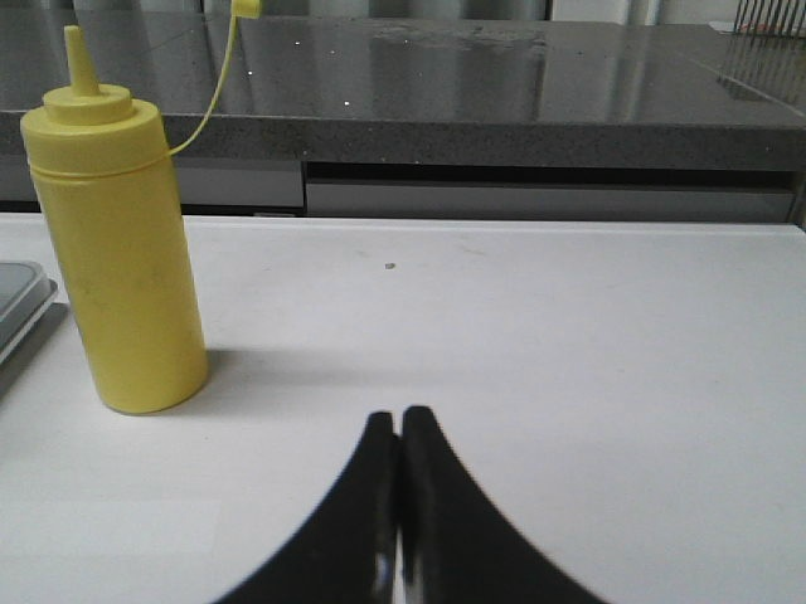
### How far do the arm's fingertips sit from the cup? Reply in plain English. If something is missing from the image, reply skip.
skip

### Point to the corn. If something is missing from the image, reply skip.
skip

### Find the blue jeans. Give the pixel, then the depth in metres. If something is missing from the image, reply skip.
skip

